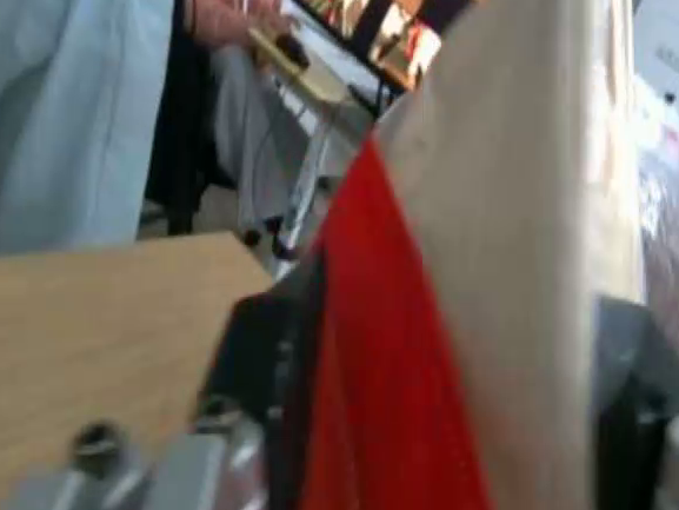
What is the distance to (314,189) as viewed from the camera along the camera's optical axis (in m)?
1.591

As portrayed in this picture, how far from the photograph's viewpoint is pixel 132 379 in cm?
48.0

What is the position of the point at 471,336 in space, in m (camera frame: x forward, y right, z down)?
(0.117, 0.027, 0.013)

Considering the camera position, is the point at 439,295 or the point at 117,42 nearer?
the point at 439,295

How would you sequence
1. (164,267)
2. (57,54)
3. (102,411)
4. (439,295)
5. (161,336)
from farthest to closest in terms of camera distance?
(57,54) → (164,267) → (161,336) → (102,411) → (439,295)

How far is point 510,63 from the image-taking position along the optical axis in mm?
121

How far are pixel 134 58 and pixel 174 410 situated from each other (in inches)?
21.95

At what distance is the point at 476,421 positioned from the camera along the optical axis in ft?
0.374

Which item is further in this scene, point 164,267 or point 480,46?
point 164,267

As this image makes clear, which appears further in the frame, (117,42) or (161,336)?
(117,42)

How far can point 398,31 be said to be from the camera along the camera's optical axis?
1.400 meters

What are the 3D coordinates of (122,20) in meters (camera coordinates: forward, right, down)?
(0.873, -0.311, -0.252)

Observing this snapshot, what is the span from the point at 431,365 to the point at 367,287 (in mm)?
26

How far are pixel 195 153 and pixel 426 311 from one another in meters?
1.654

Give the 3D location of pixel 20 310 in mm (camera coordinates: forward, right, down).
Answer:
(479, -255, 34)

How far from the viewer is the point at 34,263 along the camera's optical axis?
538 mm

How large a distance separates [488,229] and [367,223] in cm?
3.5

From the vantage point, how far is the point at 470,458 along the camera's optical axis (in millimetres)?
108

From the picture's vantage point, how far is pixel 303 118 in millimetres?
1591

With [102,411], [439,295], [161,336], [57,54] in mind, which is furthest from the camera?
[57,54]

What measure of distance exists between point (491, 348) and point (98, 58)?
2.875 ft

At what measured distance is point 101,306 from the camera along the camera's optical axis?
529mm

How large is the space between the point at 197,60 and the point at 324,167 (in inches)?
16.70
